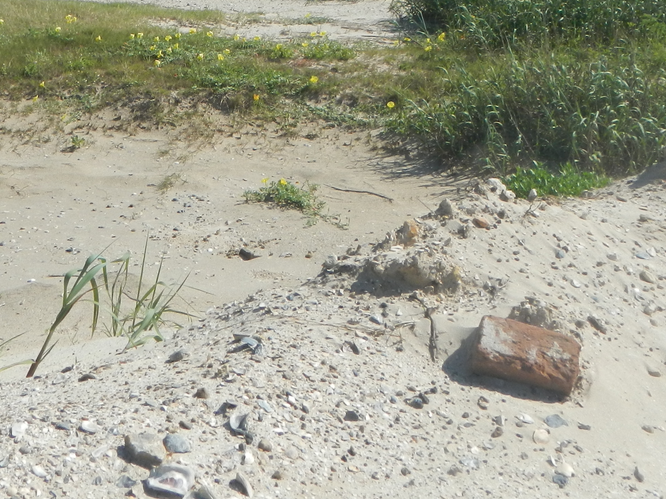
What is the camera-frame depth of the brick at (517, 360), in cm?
260.4
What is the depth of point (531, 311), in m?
2.59
